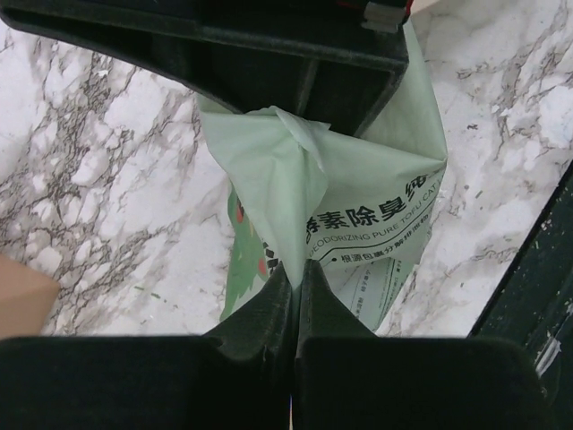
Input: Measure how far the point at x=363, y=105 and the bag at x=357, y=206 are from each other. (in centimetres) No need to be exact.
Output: 4 cm
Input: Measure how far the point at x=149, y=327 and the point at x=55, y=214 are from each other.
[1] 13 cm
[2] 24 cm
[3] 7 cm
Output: 1
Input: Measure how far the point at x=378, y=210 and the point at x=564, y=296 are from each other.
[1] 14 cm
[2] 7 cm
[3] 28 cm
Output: 3
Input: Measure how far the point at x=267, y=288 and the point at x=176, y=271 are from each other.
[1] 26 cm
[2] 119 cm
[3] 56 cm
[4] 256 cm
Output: 1
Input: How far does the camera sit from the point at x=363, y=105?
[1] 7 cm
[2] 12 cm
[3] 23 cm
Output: 2
